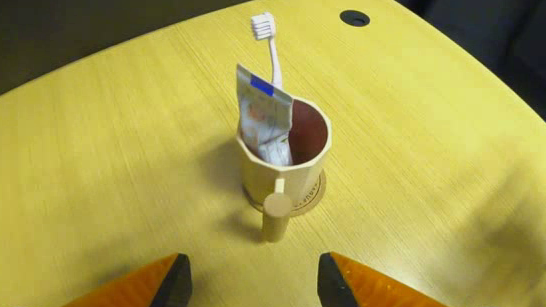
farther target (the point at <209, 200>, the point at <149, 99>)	the point at <149, 99>
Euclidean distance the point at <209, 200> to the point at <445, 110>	35 cm
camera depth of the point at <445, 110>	41 cm
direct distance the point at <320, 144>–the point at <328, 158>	11 cm
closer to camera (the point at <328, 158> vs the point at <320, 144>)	the point at <320, 144>
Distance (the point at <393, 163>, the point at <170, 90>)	30 cm
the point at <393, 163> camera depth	36 cm
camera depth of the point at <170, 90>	40 cm
